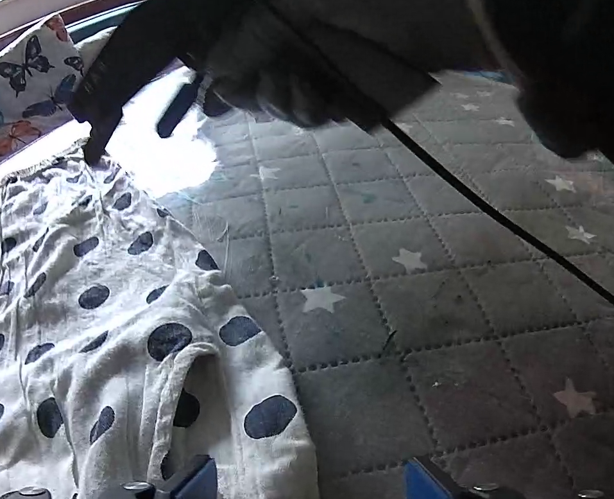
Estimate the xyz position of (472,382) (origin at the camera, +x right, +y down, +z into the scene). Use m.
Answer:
(0.071, 0.054, 0.189)

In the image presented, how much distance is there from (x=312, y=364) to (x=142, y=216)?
0.191 metres

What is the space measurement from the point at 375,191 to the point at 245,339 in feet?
0.506

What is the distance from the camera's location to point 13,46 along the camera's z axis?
1470 mm

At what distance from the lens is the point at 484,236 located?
272mm

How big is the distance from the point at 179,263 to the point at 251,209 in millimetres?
67

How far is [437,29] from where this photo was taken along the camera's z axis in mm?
203

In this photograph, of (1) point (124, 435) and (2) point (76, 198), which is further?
(2) point (76, 198)

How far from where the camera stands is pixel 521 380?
0.611 ft

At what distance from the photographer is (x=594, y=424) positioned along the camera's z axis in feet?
0.536

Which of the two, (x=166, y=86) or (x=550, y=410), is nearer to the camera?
(x=550, y=410)

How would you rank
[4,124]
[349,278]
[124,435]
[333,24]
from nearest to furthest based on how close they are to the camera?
[124,435] < [333,24] < [349,278] < [4,124]

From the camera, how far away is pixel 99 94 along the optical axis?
247 mm

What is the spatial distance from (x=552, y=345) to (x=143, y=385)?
7.44 inches

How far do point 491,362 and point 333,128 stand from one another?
282 mm

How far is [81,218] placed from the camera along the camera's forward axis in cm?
34.8

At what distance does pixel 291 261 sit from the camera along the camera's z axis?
0.877 feet

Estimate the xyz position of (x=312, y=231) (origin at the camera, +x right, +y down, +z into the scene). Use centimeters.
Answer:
(0.3, -1.1, 29.0)

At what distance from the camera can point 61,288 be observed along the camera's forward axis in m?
0.278

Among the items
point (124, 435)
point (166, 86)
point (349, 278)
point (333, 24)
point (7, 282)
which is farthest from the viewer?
point (166, 86)

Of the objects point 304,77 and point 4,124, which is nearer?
point 304,77

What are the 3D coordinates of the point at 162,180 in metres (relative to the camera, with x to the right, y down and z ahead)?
(-0.117, -0.060, 0.378)

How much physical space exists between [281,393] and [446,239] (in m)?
0.144
